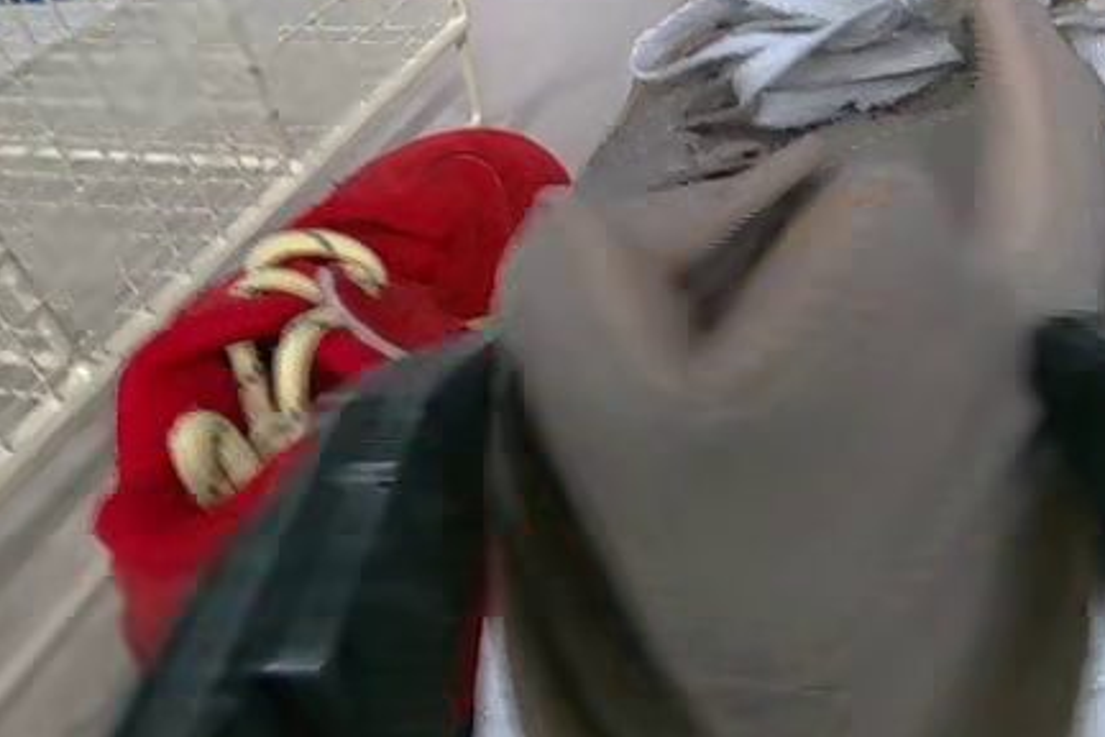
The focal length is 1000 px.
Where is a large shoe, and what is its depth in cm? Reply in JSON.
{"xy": [799, 543], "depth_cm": 8.2}
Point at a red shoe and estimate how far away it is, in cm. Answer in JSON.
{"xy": [384, 272], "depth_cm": 18.9}
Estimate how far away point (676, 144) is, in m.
0.165
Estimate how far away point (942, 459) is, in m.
0.087
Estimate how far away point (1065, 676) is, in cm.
9.2
